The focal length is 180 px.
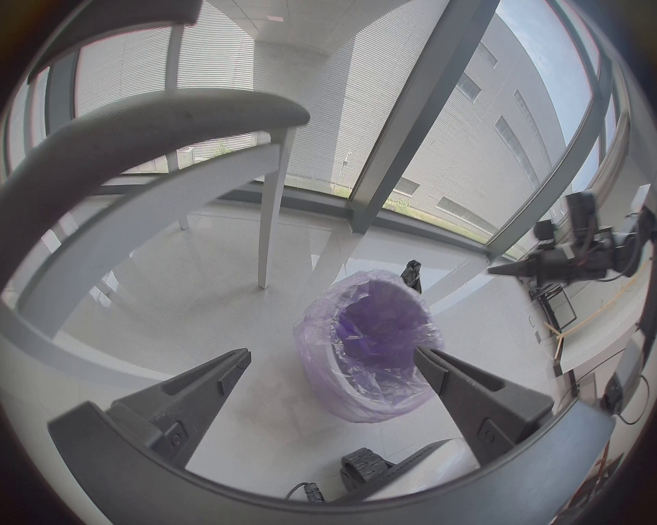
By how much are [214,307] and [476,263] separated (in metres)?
1.602

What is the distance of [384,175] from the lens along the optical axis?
0.557 m

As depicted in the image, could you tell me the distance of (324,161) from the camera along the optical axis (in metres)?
0.650

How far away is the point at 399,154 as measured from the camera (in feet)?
1.626

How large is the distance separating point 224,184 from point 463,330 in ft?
3.119

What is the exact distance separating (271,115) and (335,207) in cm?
62.9

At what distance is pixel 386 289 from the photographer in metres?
0.337

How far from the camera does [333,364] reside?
21.2 cm

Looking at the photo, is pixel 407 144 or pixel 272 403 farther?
pixel 407 144

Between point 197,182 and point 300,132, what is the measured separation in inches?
23.55

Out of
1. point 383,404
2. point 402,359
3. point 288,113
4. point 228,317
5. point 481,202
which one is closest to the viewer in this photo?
point 288,113

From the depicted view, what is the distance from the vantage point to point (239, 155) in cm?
13.9

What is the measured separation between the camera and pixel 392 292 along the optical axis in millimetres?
337

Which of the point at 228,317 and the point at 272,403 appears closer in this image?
the point at 272,403

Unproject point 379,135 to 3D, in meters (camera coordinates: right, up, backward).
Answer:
(0.199, 0.482, -0.567)

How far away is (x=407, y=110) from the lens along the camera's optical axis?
0.432 metres

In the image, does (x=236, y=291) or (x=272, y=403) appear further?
(x=236, y=291)

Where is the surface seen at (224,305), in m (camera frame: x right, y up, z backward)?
(-0.269, -0.112, -0.421)

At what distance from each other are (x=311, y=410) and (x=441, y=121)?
3.516ft

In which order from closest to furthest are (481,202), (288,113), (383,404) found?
(288,113) < (383,404) < (481,202)

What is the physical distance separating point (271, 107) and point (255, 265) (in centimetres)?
45.0

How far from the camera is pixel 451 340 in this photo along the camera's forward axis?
59.5cm

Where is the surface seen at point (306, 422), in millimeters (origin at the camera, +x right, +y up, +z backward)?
(-47, -351, -306)
